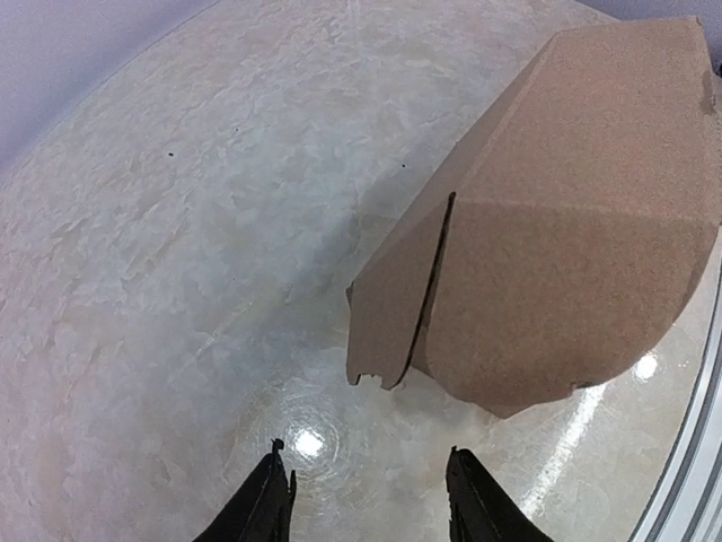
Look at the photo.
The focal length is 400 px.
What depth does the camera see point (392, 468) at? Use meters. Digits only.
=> 0.200
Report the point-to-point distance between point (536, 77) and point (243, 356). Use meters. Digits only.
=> 0.216
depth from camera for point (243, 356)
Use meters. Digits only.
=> 0.237
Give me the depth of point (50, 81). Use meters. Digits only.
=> 0.377
